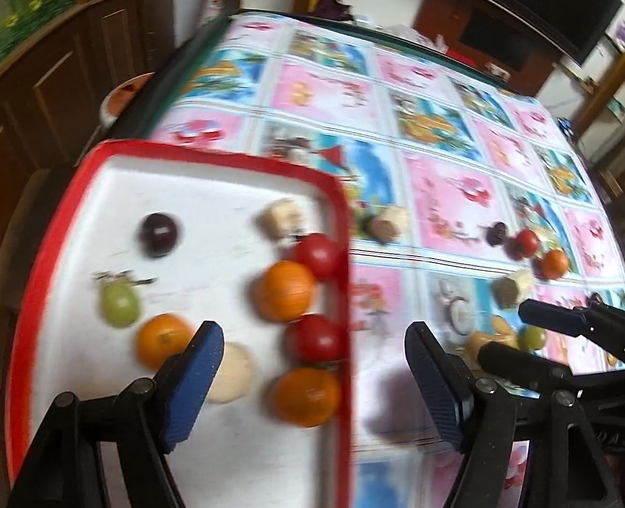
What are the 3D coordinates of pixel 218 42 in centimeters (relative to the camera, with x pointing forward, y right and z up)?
(34.5, -14.0, 31.1)

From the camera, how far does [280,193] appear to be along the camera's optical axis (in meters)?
0.230

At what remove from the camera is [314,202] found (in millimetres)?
236

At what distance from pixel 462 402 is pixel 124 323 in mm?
168

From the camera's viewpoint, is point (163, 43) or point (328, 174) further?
point (163, 43)

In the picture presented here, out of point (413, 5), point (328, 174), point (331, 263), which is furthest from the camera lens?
point (413, 5)

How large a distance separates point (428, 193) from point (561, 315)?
173 millimetres

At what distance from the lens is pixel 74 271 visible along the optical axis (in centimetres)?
15.9

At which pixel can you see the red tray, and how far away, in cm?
[341,257], 19.6 cm

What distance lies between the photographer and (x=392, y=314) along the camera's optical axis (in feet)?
0.677

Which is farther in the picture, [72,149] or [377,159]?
[72,149]

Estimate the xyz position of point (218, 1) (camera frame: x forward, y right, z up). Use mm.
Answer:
(942, -431, 1139)

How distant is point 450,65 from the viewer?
49.5 centimetres

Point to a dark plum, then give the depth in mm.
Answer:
[159, 234], 166 mm

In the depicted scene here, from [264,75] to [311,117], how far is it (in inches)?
3.54

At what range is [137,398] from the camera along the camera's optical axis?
0.067m

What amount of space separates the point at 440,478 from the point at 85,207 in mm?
322

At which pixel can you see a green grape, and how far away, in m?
(120, 303), 0.142 m

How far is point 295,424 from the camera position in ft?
0.457

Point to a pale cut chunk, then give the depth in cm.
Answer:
[281, 221], 19.4 cm

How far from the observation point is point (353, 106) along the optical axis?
321mm
